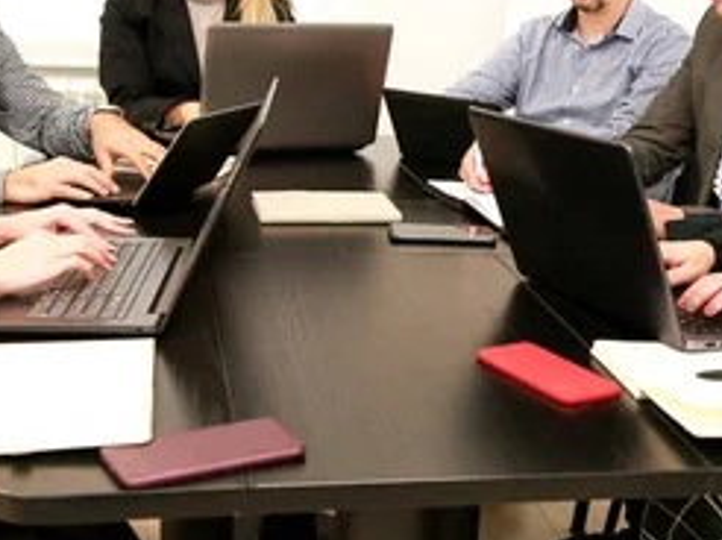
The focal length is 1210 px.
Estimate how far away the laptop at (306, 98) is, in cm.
230.8
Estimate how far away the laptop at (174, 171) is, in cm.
177.0
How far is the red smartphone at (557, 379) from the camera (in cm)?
118.0
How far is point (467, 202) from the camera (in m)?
1.98
